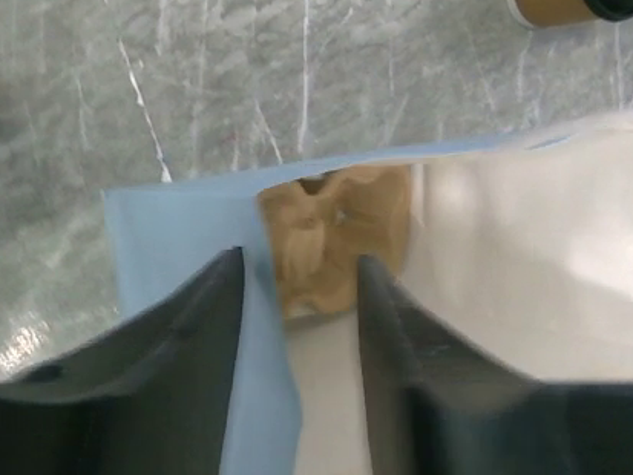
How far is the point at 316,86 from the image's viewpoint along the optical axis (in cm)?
44.0

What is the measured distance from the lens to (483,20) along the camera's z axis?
1.668ft

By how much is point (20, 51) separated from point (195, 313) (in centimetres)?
31.8

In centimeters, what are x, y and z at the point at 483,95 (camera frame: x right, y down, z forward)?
(14.6, -12.4, 51.4)

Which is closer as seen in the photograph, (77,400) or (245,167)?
(77,400)

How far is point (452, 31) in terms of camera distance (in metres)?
0.49

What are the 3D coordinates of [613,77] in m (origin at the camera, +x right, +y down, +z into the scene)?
(0.301, -0.162, 0.591)

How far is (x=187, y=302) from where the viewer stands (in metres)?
0.11

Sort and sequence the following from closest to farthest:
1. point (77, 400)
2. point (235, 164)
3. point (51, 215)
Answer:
point (77, 400) → point (51, 215) → point (235, 164)

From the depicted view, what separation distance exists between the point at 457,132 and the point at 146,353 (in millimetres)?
454

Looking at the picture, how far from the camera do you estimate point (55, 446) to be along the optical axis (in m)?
0.05

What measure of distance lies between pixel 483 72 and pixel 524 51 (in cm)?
5.5

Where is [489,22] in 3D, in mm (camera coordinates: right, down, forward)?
(152, -189, 512)

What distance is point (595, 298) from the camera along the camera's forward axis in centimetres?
26.3

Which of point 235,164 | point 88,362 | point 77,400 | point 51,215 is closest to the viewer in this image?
point 77,400

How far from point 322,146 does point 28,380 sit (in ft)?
1.26

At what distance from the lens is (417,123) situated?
0.48m

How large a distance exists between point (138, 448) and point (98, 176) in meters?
0.33

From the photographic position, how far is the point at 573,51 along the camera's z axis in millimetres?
562

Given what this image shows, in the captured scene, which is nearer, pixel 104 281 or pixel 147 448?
pixel 147 448

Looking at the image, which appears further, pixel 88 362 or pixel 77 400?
pixel 88 362

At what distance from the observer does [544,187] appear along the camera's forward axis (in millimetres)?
264

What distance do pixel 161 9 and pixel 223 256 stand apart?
301 mm
